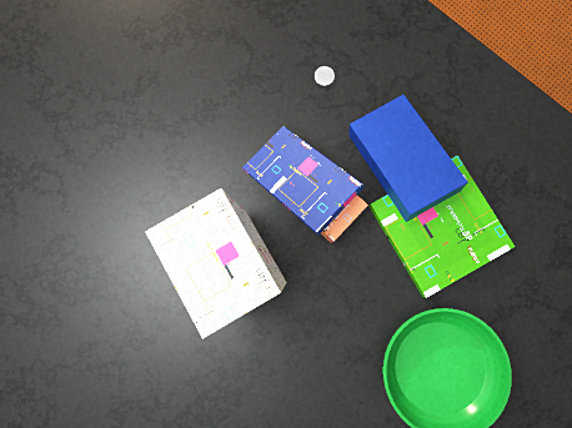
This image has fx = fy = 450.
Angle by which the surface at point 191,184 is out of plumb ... 90 deg
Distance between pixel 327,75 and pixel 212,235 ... 24.3 cm
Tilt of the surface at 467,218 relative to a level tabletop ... 0 deg
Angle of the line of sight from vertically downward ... 6 deg
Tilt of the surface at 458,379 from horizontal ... 0 deg
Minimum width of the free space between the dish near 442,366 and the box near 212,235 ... 10.6 cm
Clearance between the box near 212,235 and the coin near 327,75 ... 15.0 cm
